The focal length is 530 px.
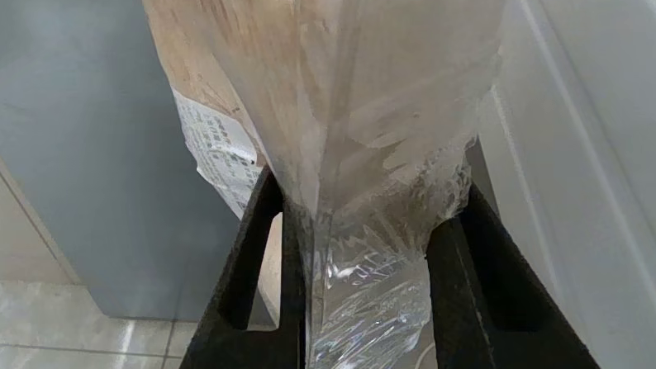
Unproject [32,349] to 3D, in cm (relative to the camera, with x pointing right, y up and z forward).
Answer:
(-58.5, -32.6, 104.9)

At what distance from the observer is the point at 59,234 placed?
0.86 m

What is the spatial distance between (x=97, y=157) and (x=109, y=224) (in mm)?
157

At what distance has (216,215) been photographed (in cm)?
80.3

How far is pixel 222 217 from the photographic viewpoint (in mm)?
807

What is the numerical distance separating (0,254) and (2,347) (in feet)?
0.60

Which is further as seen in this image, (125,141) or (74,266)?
(74,266)

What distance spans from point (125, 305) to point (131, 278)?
118 mm

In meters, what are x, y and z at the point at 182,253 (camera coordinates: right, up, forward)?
(-0.242, -0.112, 0.886)

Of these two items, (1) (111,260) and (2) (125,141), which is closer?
(2) (125,141)

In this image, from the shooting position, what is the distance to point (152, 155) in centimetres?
70.5

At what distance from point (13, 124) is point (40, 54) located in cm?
13.6

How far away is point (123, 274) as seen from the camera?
0.95 m

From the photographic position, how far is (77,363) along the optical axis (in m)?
1.03

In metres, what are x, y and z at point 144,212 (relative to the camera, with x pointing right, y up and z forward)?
(-0.276, -0.041, 0.802)

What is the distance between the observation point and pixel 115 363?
1034mm

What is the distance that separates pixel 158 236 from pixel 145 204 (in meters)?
0.08

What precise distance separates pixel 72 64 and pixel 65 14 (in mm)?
66

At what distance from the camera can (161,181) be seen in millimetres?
744

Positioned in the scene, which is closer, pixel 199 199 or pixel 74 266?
pixel 199 199

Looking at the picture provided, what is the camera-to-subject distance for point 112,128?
2.194ft
